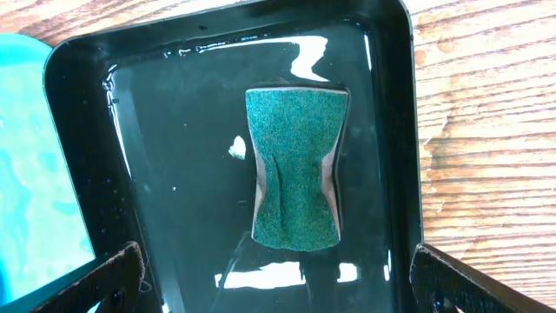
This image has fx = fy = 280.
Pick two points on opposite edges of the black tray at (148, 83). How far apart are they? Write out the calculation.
Physical size ≈ 19.0 cm
Edges: (65, 156), (417, 156)
Apparent size = 417 - 65 = 352 px
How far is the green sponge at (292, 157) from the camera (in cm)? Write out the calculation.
Physical size ≈ 9.1 cm
Edges: (287, 248), (297, 88)
Apparent size = √((297 - 287)² + (248 - 88)²) = 160 px
Distance from the camera = focal length · physical size / apparent size = 280 · 9.1 / 160 = 15.9 cm
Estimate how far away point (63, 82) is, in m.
0.155
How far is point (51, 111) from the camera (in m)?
0.150
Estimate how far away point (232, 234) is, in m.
0.199
